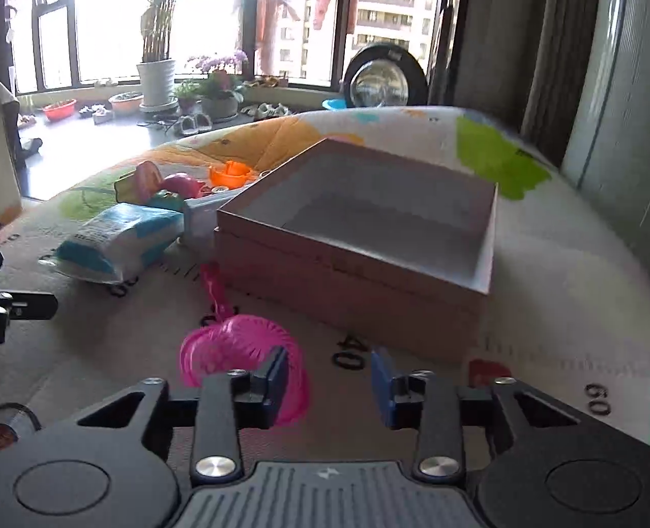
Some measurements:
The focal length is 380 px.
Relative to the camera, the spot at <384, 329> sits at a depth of 25 centimeters.
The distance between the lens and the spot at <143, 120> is 245 centimeters.
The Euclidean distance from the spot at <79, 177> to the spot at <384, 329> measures 204 centimeters.
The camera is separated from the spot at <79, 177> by 168 centimeters.
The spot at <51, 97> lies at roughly 290 centimeters from the camera.
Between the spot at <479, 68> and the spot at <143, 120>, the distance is 250 centimeters.
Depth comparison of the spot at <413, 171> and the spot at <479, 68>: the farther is the spot at <479, 68>.
